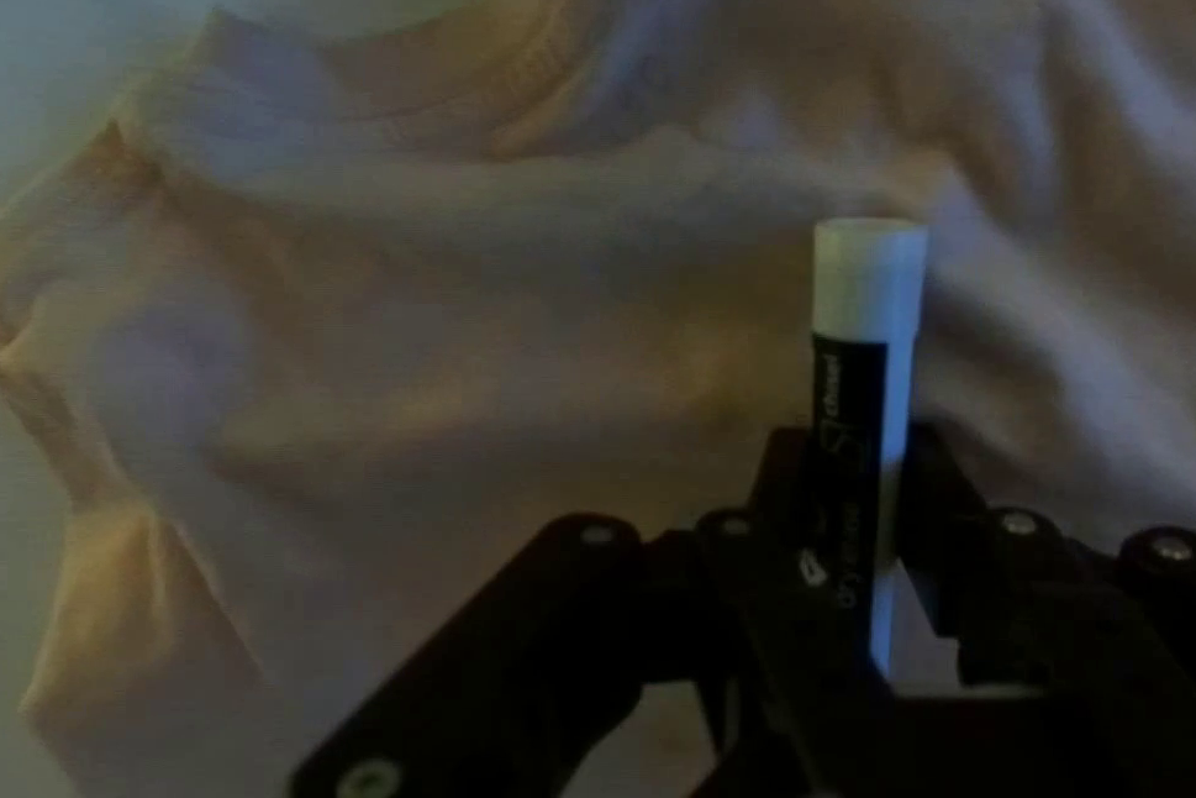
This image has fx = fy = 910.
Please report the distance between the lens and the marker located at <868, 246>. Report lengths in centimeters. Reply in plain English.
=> The range from the camera to the marker located at <868, 246> is 14.7 centimeters.
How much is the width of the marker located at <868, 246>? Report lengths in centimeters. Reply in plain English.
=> Measured across, the marker located at <868, 246> comes to 1.6 centimeters.
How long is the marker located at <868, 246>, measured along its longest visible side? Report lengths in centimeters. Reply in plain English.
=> The estimated length of the marker located at <868, 246> is 7.0 centimeters.
